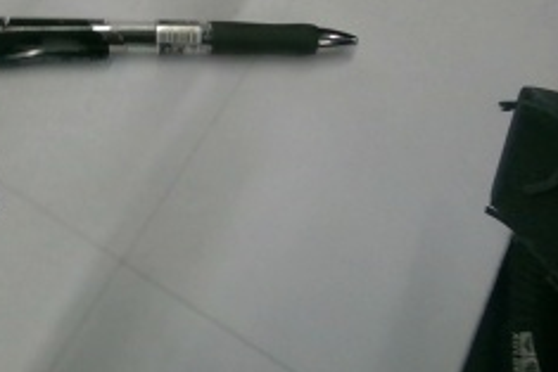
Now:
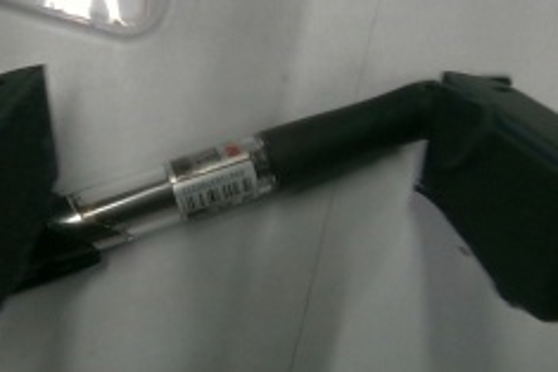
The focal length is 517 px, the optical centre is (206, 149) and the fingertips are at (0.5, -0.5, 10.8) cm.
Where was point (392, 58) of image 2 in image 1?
[300, 18]
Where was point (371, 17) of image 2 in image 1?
out of view
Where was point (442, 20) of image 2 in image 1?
[334, 8]
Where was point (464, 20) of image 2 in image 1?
[346, 11]
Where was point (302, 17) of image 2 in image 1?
out of view
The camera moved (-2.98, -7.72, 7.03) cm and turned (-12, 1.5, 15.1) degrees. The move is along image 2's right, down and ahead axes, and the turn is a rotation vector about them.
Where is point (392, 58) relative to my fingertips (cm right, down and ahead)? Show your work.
In image 1: (300, 18)
Lens distortion: small
Corrected for the turn = (300, 18) rotated by (12, -1.5, -15.1) degrees = (238, -124)
Parallax in y = -124 − 58 = -182 px
Pixels from centre = -124 − 149 = -273 px
Depth = (focal length × move down − pixels from centre × move ahead) / parallax = (517 × (-7.72) − (-273) × 7.03) / (-182) = (-3991.24 − (-1919.19)) / (-182) = -2072.05 / (-182) = 11.4 cm
Right of the camera = (x − centre x) × depth / focal length = (392 − 206) × 11.4 / 517 = 4.1 cm
Down from the camera = (y − centre y) × depth / focal length = (58 − 149) × 11.4 / 517 = -2.0 cm
From the fingertips = (right, down, depth) − fingertips = (4.1, -2.0, 11.4) − (0.5, -0.5, 10.8) = (3.6, -1.5, 0.6) cm
Would closing now pinch that exact spot? maybe
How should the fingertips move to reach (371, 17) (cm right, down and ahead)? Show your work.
In image 1: out of view, so can't triangulate
Depth ≈ 11.4 cm
Right of the camera = (x − centre x) × depth / focal length = (371 − 206) × 11.4 / 517 = 3.6 cm
Down from the camera = (y − centre y) × depth / focal length = (17 − 149) × 11.4 / 517 = -2.9 cm
From the fingertips = (right, down, depth) − fingertips = (3.6, -2.9, 11.4) − (0.5, -0.5, 10.8) = (3.1, -2.4, 0.6) cm
Would closing now pinch that exact spot? no
